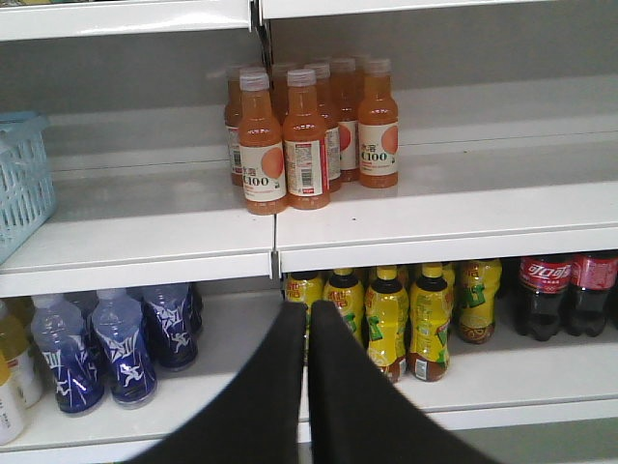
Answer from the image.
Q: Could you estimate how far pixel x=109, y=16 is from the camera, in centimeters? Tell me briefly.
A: From where the picture was taken, pixel x=109, y=16 is about 47.8 cm away.
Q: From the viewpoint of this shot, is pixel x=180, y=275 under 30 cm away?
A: no
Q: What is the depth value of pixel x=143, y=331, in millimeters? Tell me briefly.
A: Pixel x=143, y=331 lies at roughly 763 mm from the camera.
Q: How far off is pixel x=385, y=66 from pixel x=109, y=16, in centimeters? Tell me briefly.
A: Going straight from pixel x=109, y=16 to pixel x=385, y=66 covers 39.2 cm.
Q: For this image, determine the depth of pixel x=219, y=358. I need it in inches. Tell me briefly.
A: Seen from the camera, pixel x=219, y=358 lies at a depth of 34.0 in.
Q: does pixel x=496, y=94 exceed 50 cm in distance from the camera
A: yes
